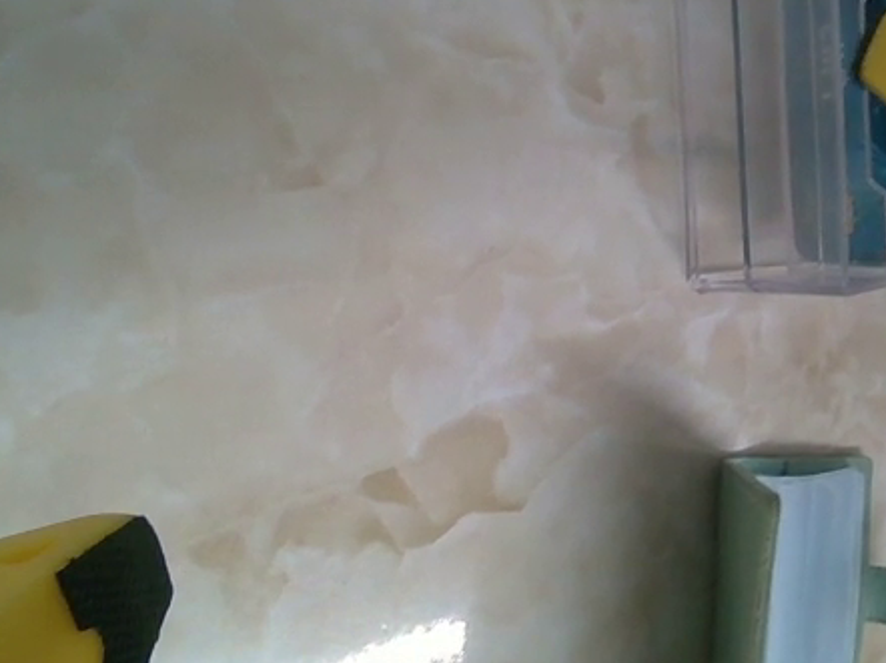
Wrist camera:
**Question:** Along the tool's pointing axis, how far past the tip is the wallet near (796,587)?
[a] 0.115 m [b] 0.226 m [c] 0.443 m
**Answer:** a

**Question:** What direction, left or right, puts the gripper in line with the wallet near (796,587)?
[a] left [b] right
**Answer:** b

